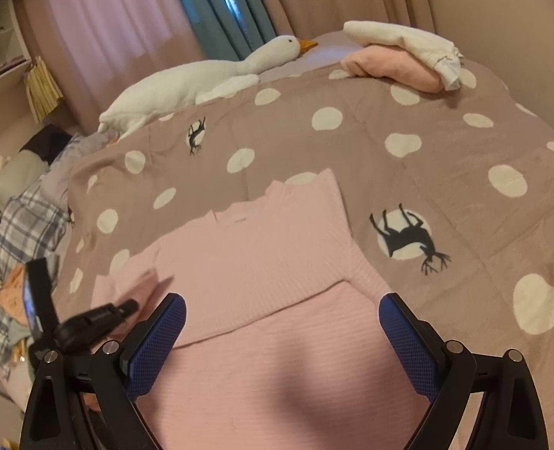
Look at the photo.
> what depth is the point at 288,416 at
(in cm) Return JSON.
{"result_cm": 17.2}
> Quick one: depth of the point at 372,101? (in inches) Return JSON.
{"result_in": 17.8}
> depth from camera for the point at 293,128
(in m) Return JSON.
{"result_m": 0.496}
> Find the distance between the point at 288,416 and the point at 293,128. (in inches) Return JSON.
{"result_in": 19.5}
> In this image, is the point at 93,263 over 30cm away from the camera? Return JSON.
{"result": true}
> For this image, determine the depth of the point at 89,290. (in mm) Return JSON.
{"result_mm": 419}
